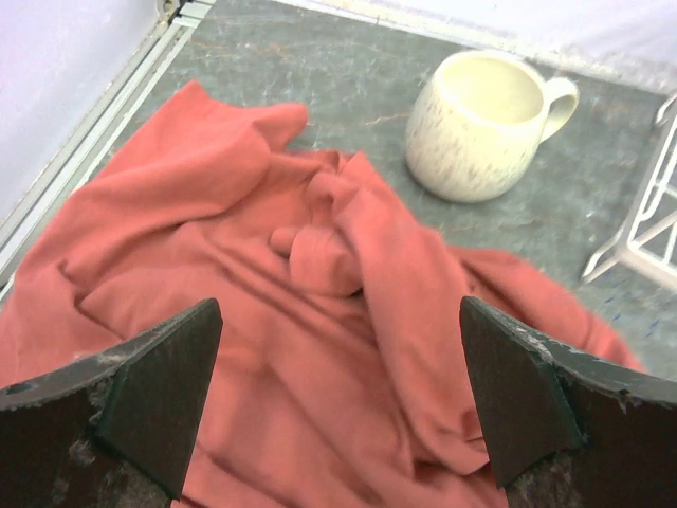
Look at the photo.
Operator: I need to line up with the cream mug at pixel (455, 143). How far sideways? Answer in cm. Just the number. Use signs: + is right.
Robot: 7.6
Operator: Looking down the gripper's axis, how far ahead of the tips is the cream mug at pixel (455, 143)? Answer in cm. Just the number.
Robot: 14.8
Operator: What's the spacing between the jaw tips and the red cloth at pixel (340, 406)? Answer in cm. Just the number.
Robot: 7.8
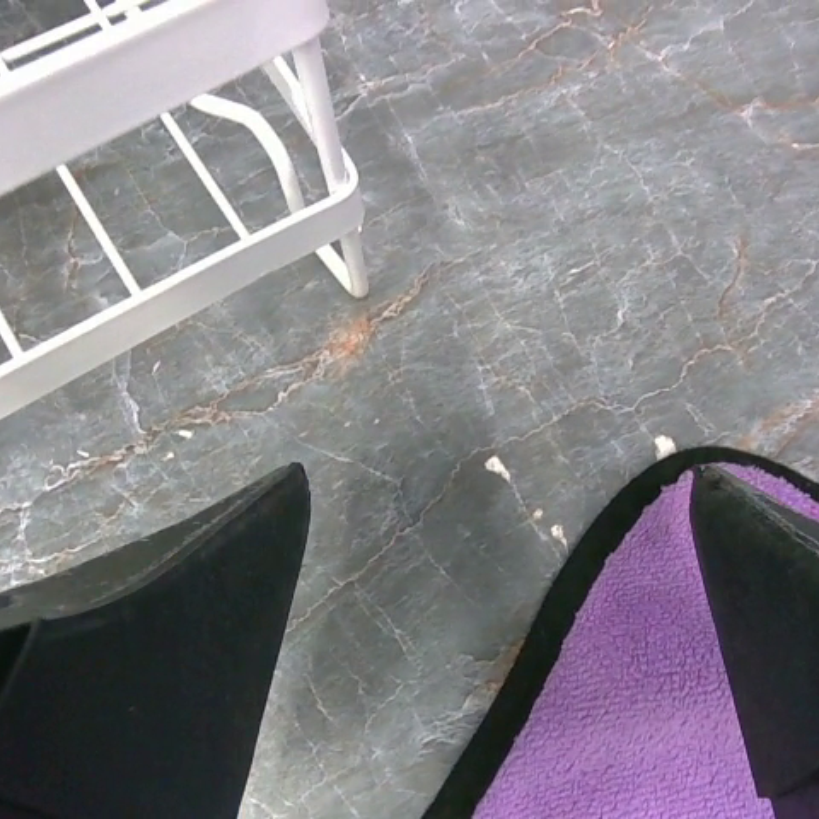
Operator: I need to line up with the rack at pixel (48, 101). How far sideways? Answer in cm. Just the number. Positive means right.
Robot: -5.8
